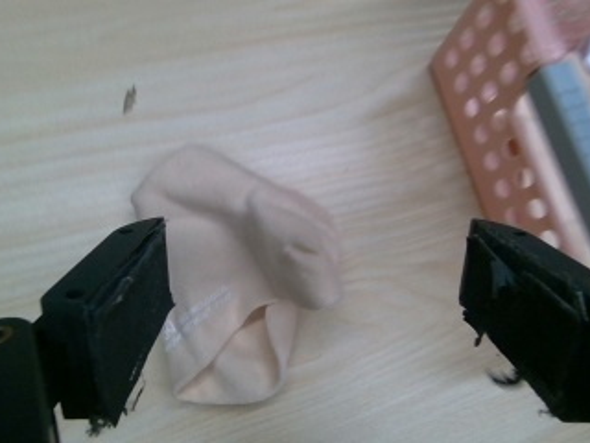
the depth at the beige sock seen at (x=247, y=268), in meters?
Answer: 0.191 meters.
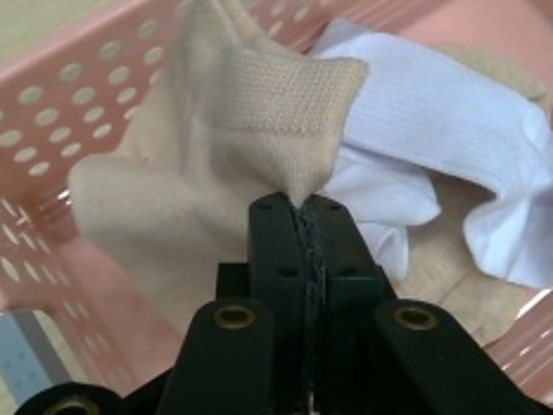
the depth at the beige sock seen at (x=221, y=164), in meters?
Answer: 0.140 meters.
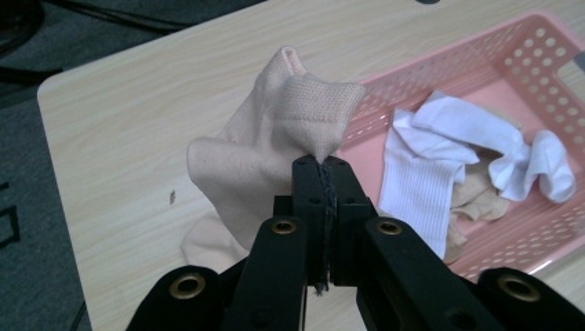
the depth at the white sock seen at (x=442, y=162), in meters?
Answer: 0.306 meters.
